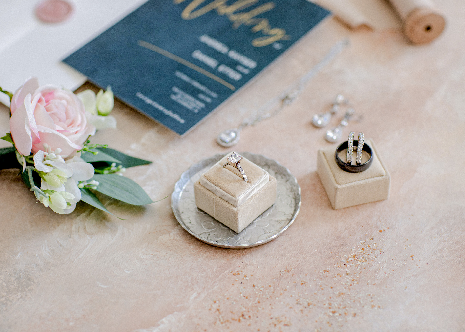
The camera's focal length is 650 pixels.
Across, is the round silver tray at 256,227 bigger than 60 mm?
Yes
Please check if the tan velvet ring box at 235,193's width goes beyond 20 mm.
Yes
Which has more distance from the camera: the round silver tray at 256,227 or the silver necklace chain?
silver necklace chain
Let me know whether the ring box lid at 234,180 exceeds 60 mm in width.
No
